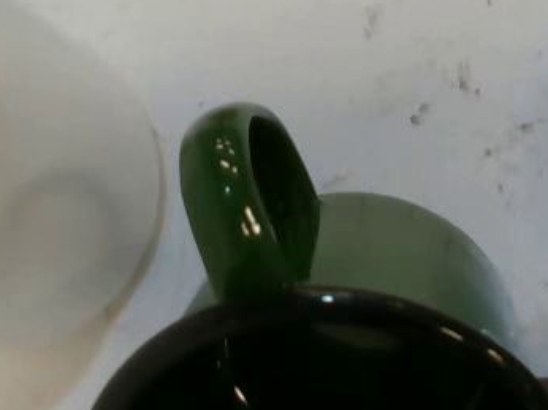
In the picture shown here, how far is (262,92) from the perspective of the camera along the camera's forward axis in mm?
296

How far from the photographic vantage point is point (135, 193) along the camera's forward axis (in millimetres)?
291

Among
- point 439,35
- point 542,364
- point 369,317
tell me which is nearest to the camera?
point 369,317

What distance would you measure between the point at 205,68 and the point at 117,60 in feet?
0.10

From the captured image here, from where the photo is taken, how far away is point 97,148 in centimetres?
27.1

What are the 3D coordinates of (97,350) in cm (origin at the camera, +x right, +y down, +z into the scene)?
(-5.4, 4.5, 30.1)

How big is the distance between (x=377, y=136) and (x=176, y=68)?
0.234ft

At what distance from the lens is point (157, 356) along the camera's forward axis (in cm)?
15.1

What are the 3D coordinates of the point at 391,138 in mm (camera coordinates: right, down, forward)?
(34, -19, 278)

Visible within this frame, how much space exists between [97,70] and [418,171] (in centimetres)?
10.1

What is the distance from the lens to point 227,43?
11.97 inches

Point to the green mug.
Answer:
[377,271]

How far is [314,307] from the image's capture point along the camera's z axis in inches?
5.67

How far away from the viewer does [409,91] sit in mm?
278

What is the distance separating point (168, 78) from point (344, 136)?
0.06 meters

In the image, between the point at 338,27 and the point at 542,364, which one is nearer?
the point at 542,364

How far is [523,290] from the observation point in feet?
0.83

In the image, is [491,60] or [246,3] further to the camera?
[246,3]
